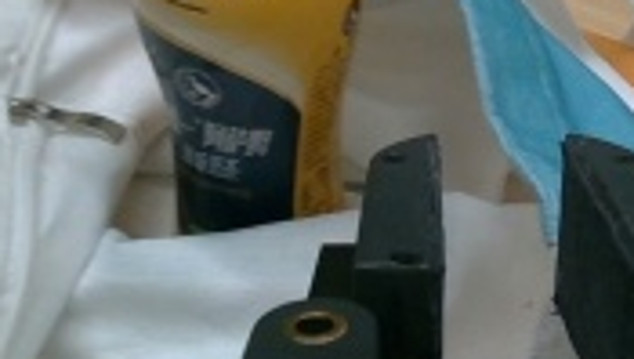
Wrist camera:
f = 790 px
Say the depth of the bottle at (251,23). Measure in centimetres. That's 19.4 cm.
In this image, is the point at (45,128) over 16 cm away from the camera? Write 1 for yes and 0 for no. 1
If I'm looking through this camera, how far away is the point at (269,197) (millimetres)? 234 mm, roughly.
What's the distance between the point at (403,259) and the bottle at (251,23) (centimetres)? It comes to 12.7 cm.
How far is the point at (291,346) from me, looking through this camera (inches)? Its depth is about 2.7 in.
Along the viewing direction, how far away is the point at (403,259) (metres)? The depth is 0.077 m.
